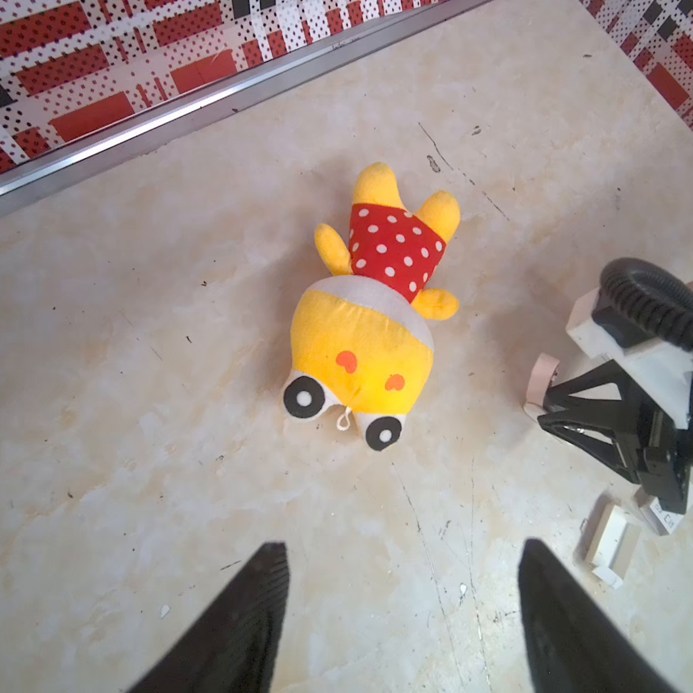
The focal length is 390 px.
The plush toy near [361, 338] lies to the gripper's left.
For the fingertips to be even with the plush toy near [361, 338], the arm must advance 18.8 centimeters.
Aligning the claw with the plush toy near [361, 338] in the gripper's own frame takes 2.6 centimeters left and 3.4 centimeters down.
